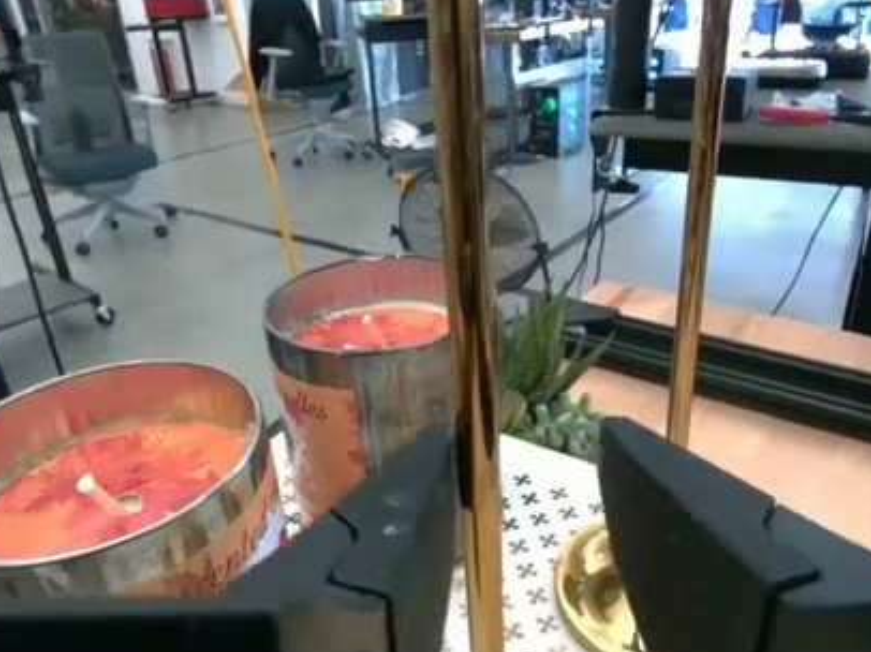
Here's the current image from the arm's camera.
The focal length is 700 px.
horizontal and vertical end effector correction for the gold stemmed holder at (591, 595) - Right: 3.1 centimetres; down: 9.7 centimetres.
the gold stemmed holder at (591, 595) along-axis offset from the fingertips - 7.5 centimetres.
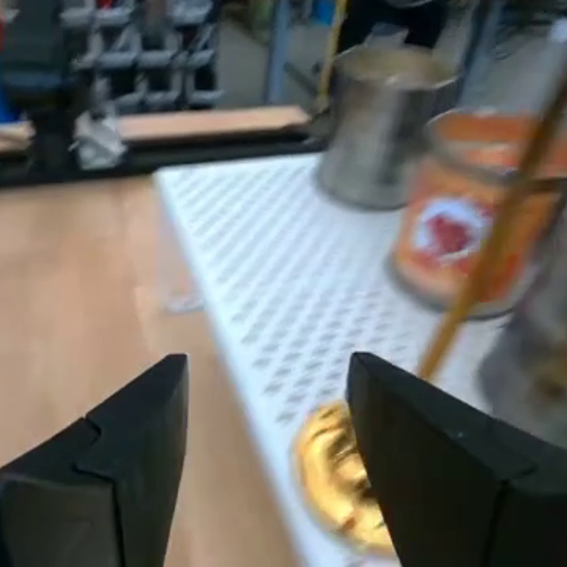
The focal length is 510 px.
horizontal and vertical end effector correction for the gold stemmed holder at (326, 454) - Right: 3.2 centimetres; down: 7.8 centimetres.
the gold stemmed holder at (326, 454) along-axis offset from the fingertips - 7.0 centimetres.
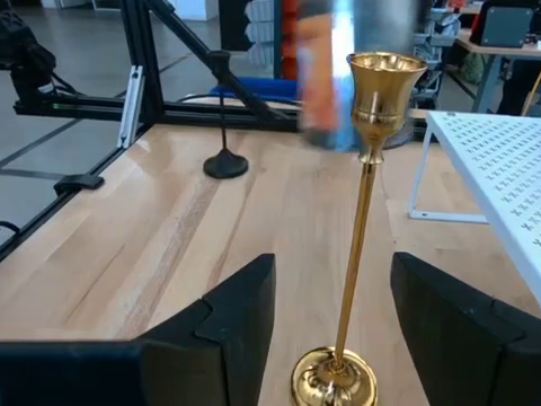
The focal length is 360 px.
the gold stemmed holder at (333, 376) along-axis offset from the fingertips - 11.2 centimetres.
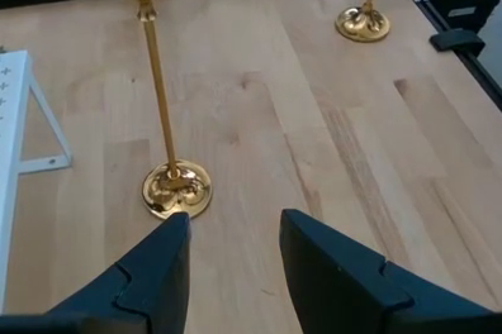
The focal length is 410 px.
the gold stemmed holder at (178, 187) along-axis offset from the fingertips - 24.5 centimetres.
